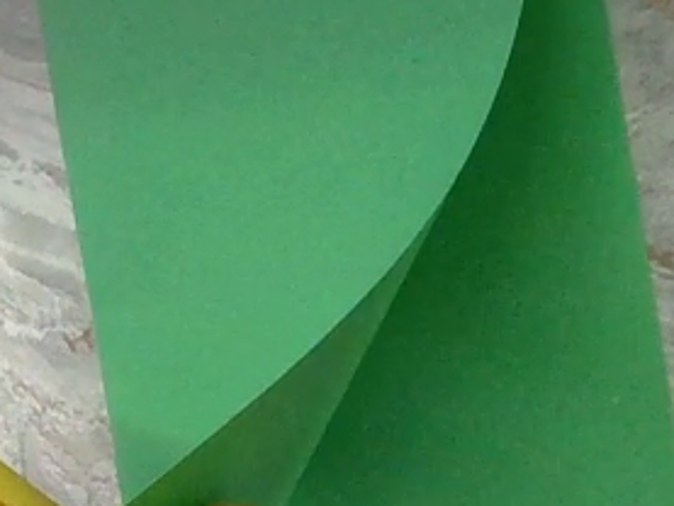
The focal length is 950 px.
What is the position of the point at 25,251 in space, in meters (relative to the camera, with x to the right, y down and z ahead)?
(-0.065, 0.000, 0.192)

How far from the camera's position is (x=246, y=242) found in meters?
0.143

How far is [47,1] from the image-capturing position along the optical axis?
16.4 centimetres

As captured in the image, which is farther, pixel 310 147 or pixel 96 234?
pixel 96 234

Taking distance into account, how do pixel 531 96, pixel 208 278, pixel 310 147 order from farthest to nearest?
pixel 208 278 > pixel 310 147 > pixel 531 96

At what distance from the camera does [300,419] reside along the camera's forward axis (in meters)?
0.104

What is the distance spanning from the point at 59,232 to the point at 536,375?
0.103m

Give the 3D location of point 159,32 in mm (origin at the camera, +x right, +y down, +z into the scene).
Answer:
(-28, -34, 145)

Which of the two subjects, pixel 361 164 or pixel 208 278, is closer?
pixel 361 164

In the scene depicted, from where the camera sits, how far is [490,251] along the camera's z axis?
0.373 ft

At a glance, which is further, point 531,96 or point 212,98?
point 212,98

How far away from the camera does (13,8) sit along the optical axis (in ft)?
0.566

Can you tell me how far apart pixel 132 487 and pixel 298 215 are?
8.0cm

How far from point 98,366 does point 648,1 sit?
0.411 feet

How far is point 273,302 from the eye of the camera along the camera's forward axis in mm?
143

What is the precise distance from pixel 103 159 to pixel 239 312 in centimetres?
4.0

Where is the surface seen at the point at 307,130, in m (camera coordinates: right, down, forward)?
(-0.004, -0.017, 0.129)

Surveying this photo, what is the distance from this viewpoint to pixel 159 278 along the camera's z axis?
0.529 ft

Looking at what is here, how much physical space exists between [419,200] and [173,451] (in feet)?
0.257

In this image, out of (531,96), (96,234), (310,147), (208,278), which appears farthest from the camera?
(96,234)

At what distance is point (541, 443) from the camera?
0.116m

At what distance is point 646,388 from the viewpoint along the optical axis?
106 millimetres
